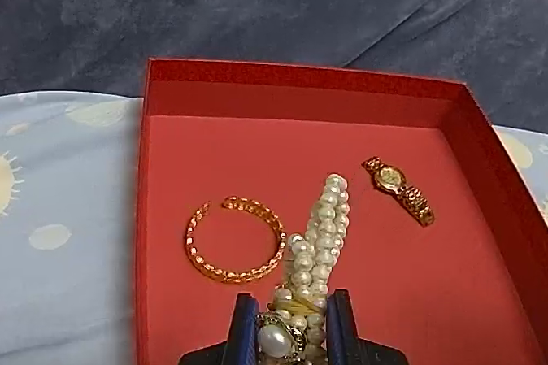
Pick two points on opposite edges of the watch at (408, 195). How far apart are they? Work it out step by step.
Real size ≈ 6.2 cm
Endpoints: (366, 160), (434, 216)
Size in pixels = √((434 - 366)² + (216 - 160)²) = 88 px
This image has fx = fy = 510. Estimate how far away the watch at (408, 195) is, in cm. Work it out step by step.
Depth = focal length · real size / size in pixels = 510 · 6.2 / 88 = 35.9 cm
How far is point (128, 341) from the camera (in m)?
0.234
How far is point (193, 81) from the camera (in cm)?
32.9
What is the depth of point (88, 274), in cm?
25.1
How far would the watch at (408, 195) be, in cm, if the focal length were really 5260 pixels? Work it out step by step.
Depth = focal length · real size / size in pixels = 5260 · 6.2 / 88 = 370.6 cm
